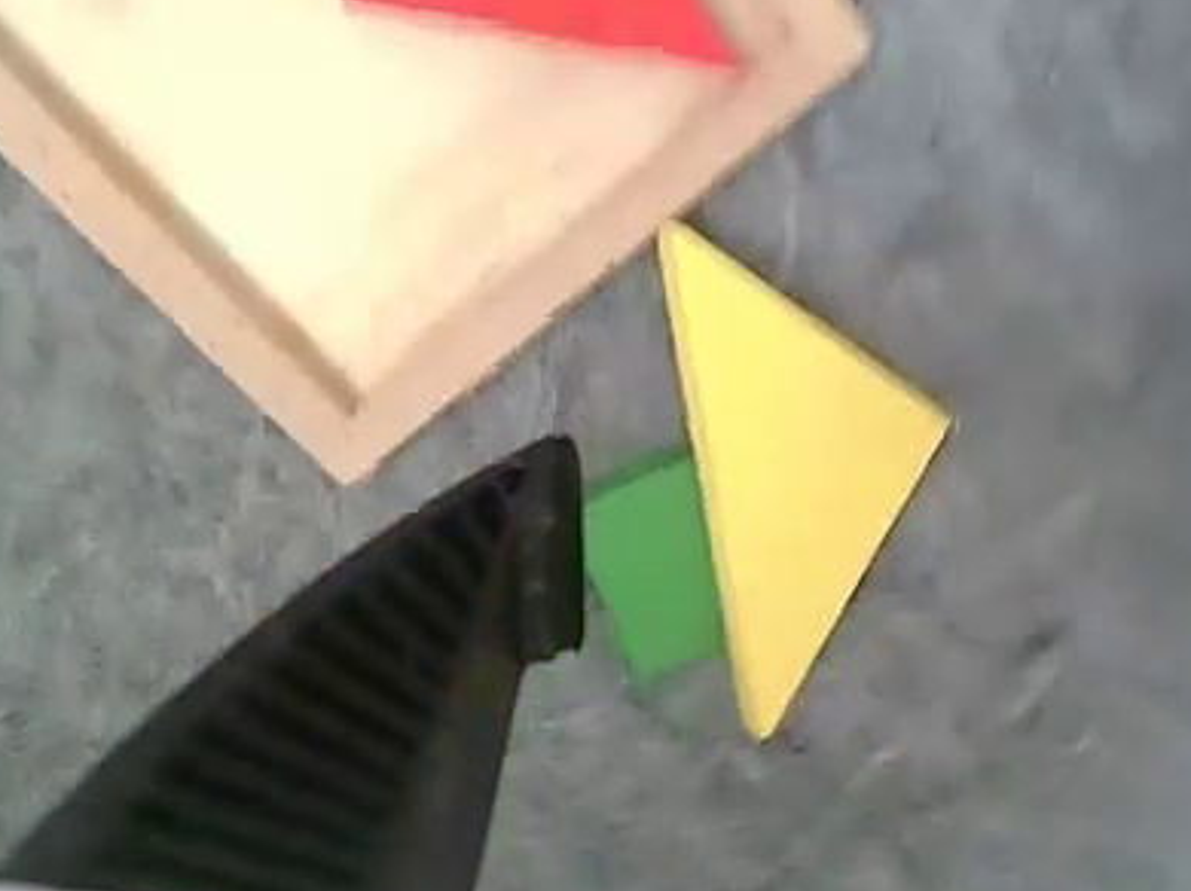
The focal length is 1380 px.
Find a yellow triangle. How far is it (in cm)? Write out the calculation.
Position in the image: (816, 443)
Opposite edges: (705, 482), (939, 440)
Apparent size = sqrt((939 - 705)^2 + (482 - 440)^2) = 238 px
True size ≈ 4.5 cm
Distance = focal length * true size / apparent size = 1380 * 4.5 / 238 = 26.1 cm
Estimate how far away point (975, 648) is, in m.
0.282
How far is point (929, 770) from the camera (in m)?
0.286
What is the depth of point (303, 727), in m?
0.090
